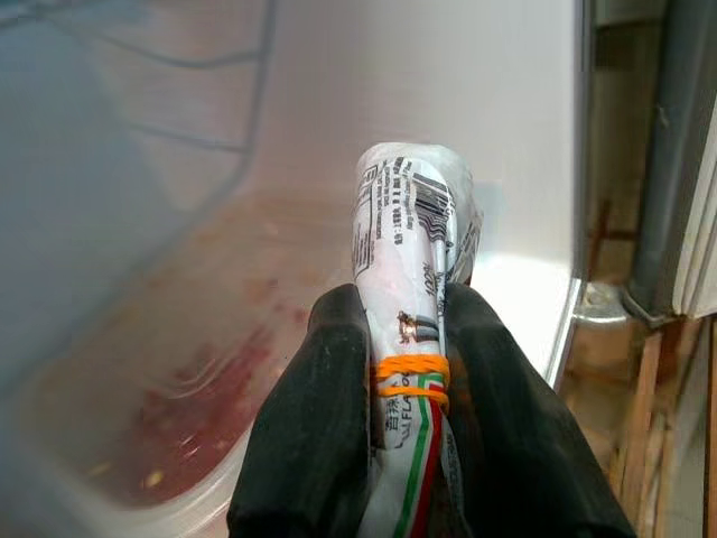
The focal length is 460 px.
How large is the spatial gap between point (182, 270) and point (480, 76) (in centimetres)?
18.9

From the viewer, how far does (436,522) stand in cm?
6.2

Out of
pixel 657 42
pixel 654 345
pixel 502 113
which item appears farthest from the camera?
pixel 654 345

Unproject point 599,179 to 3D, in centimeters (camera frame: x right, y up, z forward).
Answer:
(10.9, 4.1, 20.7)

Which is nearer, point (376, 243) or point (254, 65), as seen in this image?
point (376, 243)

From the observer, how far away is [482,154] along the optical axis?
0.215m

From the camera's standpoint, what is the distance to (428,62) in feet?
0.644

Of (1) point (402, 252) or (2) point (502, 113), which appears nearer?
(1) point (402, 252)

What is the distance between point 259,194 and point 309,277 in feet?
0.278

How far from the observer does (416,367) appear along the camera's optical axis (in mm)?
71

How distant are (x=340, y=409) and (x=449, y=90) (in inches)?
6.97

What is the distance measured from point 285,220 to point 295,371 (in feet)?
0.725

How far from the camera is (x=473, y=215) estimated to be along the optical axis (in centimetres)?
11.3

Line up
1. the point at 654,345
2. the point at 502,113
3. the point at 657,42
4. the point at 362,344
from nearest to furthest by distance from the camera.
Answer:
1. the point at 362,344
2. the point at 657,42
3. the point at 502,113
4. the point at 654,345

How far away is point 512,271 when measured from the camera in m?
0.250

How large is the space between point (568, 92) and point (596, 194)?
0.055 meters

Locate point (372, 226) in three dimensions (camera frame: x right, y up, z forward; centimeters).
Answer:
(0.2, 0.8, 9.1)

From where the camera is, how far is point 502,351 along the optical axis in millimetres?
65

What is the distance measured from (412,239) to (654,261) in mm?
185

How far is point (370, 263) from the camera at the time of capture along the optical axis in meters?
0.085

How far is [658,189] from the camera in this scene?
192mm

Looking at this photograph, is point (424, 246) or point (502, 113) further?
point (502, 113)

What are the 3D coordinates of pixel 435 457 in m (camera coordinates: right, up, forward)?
(0.011, -0.027, 0.065)
